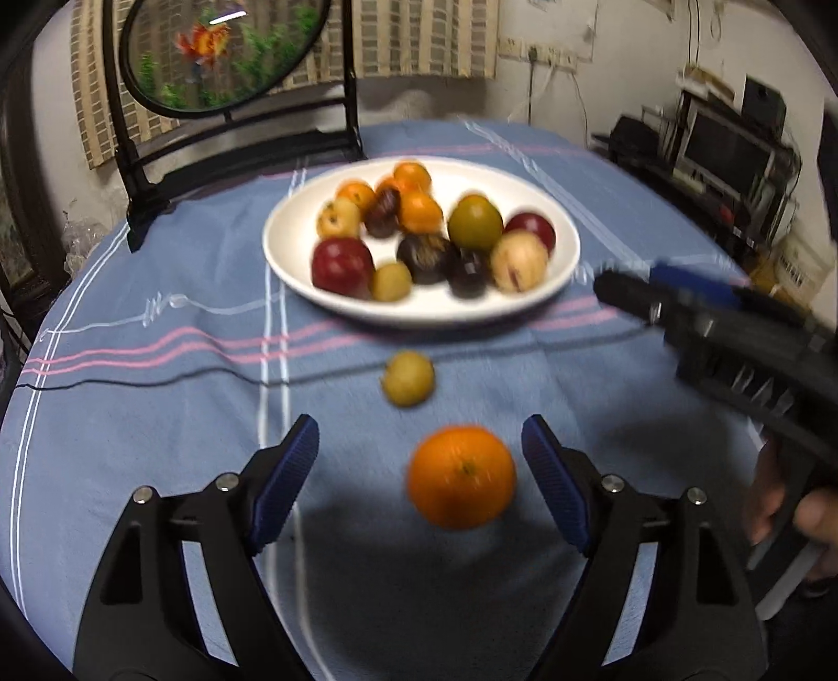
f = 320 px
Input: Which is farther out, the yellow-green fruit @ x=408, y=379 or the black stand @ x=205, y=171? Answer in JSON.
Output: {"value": "black stand"}
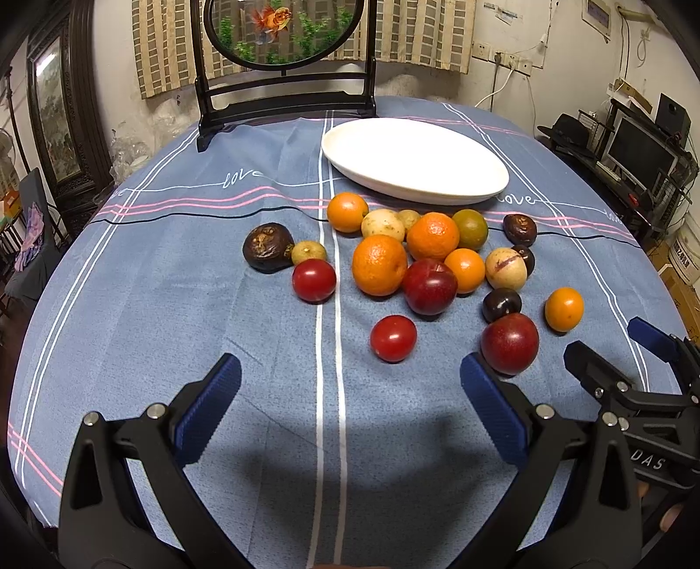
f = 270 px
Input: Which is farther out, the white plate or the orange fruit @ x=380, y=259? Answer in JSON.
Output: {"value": "white plate"}
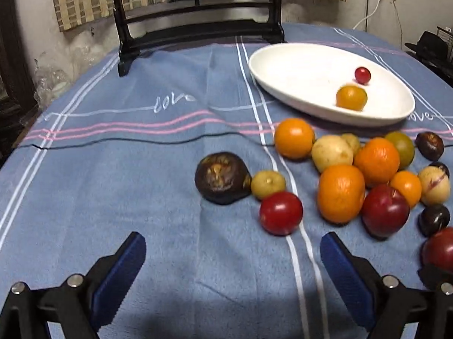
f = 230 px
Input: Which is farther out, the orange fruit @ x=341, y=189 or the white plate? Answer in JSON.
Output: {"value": "white plate"}
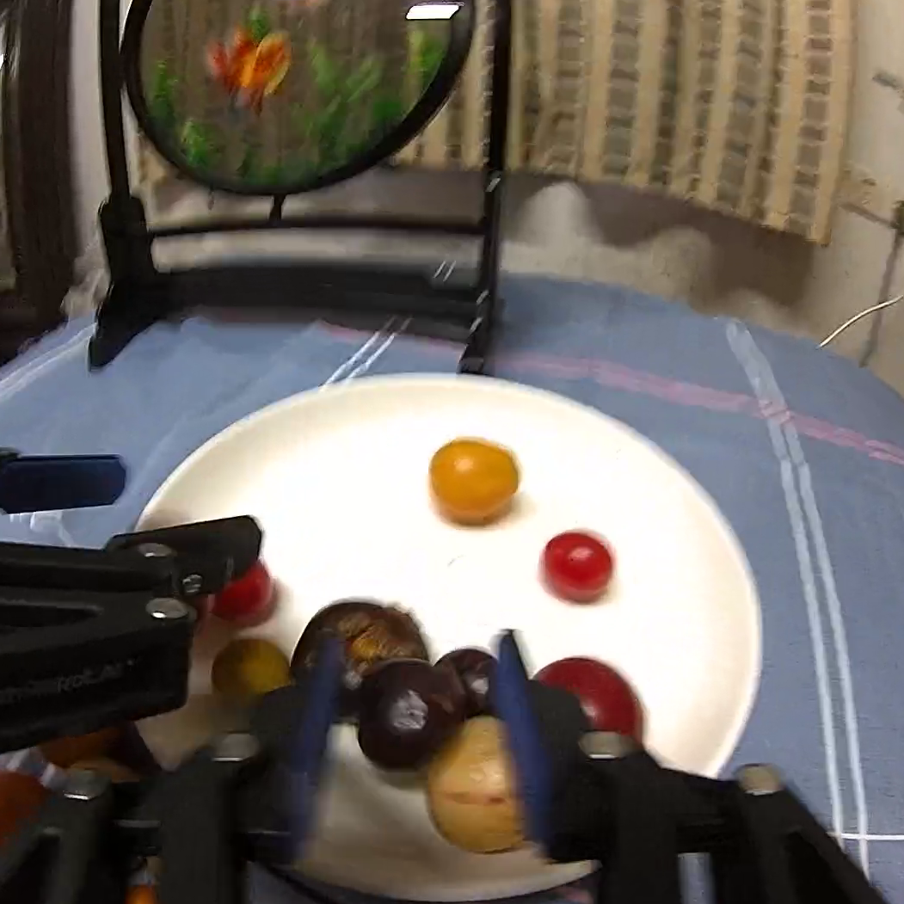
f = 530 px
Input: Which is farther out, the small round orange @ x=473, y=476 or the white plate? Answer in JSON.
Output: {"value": "white plate"}
